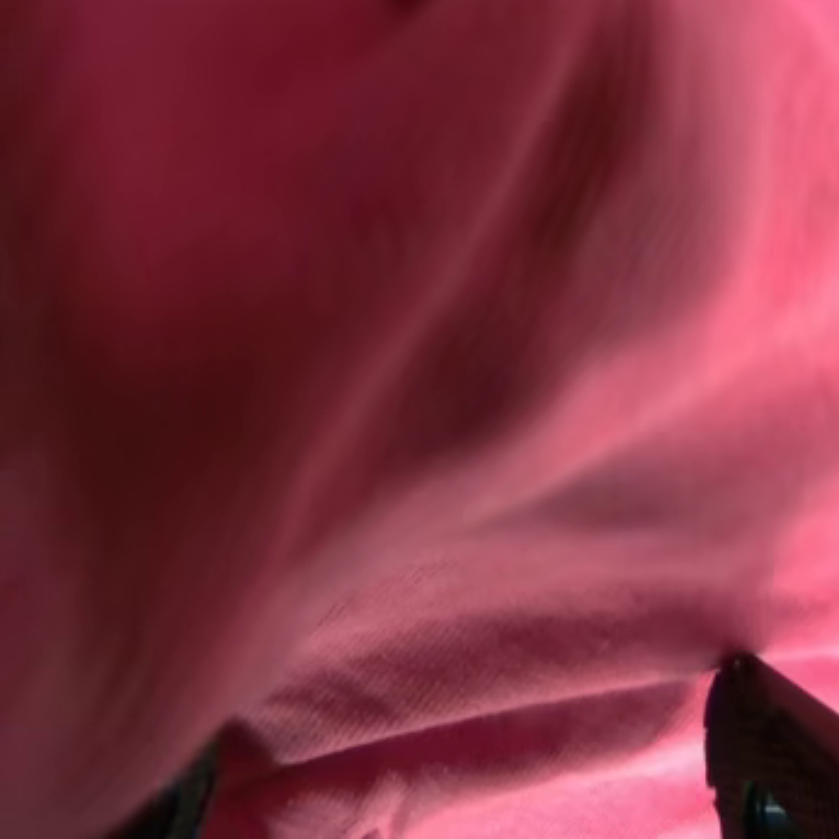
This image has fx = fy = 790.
From the tips of the fingers, how far is it to the red cloth at column 498, row 340?
Around 1.7 inches
